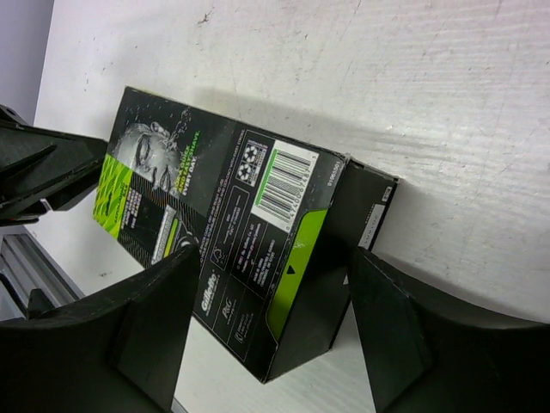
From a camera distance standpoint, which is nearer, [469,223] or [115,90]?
[469,223]

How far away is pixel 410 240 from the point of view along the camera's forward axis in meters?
0.15

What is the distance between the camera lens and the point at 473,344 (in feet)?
0.18

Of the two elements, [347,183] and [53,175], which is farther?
[53,175]

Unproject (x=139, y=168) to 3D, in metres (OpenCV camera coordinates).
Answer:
(-0.081, -0.023, 0.205)

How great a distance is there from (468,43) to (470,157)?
50 mm

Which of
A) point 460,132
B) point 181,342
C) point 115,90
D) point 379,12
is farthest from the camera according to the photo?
point 115,90

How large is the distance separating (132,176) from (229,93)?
0.09 metres

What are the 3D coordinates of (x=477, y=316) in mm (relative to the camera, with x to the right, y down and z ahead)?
(42, 23, 69)

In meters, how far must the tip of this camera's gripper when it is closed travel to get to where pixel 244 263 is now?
0.01

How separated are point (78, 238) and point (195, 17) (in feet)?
0.91

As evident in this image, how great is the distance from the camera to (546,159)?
12.6cm

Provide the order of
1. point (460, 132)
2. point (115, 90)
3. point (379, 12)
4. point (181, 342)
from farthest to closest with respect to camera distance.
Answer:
point (115, 90) > point (379, 12) > point (460, 132) > point (181, 342)

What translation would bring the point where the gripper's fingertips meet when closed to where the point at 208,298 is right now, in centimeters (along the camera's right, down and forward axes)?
(-2.7, 2.4, 0.6)

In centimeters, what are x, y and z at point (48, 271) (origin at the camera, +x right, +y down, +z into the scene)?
(-31.6, 9.3, 47.0)

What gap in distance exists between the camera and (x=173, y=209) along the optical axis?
17.9 cm

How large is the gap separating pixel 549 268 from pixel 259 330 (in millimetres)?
111

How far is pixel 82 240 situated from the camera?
38.2 centimetres

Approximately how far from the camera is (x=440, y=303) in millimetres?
81

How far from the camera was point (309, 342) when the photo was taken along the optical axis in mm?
149

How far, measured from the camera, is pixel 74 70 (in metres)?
0.44

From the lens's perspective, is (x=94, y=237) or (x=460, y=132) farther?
(x=94, y=237)

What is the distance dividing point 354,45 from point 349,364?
16.6 cm

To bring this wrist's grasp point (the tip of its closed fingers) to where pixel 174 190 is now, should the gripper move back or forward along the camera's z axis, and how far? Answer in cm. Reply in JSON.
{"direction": "forward", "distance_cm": 3.1}

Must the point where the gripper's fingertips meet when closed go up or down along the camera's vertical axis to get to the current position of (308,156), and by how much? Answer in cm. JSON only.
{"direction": "up", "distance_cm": 3.8}

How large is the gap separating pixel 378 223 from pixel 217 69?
170mm

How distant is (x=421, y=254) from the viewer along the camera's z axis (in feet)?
0.50
